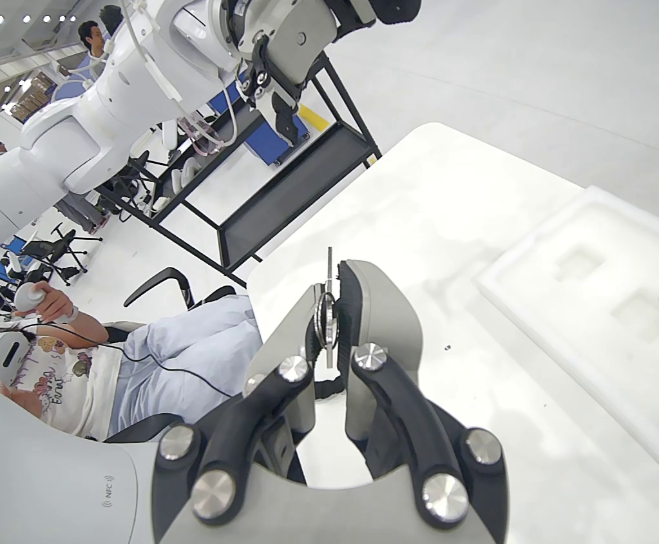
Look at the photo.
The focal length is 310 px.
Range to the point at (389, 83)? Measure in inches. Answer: Roughly 83.5 in.
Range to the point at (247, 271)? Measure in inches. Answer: Roughly 74.6 in.
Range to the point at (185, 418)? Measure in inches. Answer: Roughly 30.1 in.
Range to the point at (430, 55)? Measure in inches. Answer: Roughly 79.3 in.
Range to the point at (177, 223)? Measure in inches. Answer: Roughly 119.9 in.
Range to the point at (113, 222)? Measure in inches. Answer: Roughly 180.6 in.
